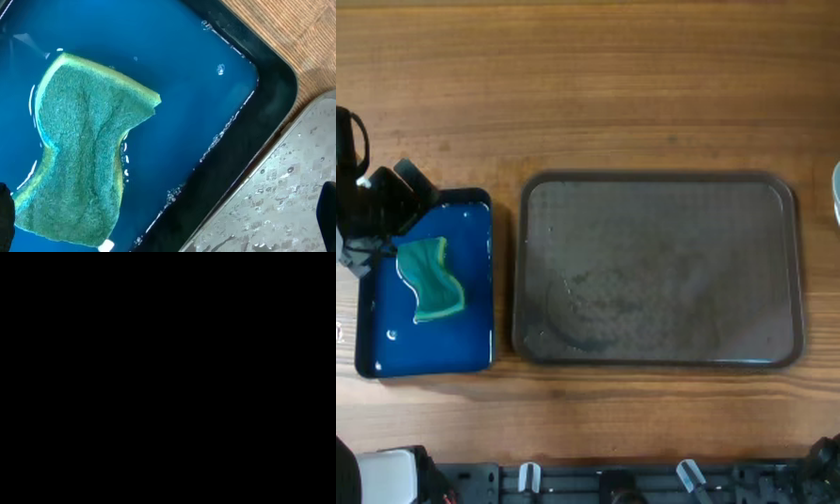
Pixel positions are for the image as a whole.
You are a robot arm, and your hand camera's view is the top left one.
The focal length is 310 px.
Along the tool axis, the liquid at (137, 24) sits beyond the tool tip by 126 millimeters.
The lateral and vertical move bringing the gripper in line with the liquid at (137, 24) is 18 millimeters to the left and 24 millimeters up.
